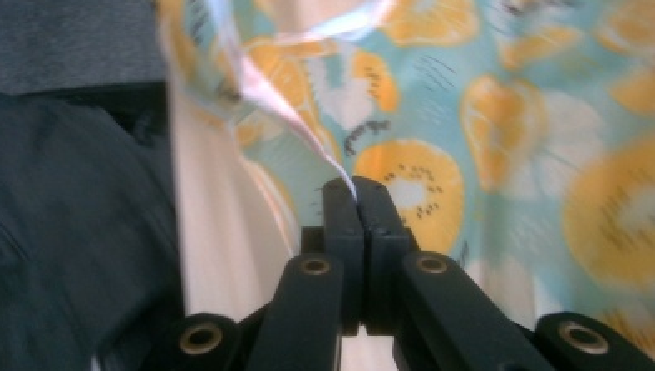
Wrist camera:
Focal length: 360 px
Operator: distance camera the point at (484, 260)
I need it in meters.
Robot: 0.13
Operator: Please estimate how far the point at (226, 283) lies from the point at (384, 323). I need it in meters.
Robot: 0.06
Operator: I wonder if the point at (444, 45) is further away from the camera than the point at (226, 283). Answer yes or no.
Robot: Yes.
Operator: Distance of the point at (290, 185) from the lens? I need it in meters.
Robot: 0.12
Operator: What depth would a depth sensor at the camera report for the point at (384, 323)? I need it in meters.
Robot: 0.08
Operator: The point at (552, 306): less than 0.05 metres from camera? Answer yes or no.
Robot: No.
Operator: The point at (635, 29) and the point at (290, 185): distance? I need it in meters.
Robot: 0.15
Operator: What's the depth of the point at (635, 29) in this frame? I need it in meters.
Robot: 0.15
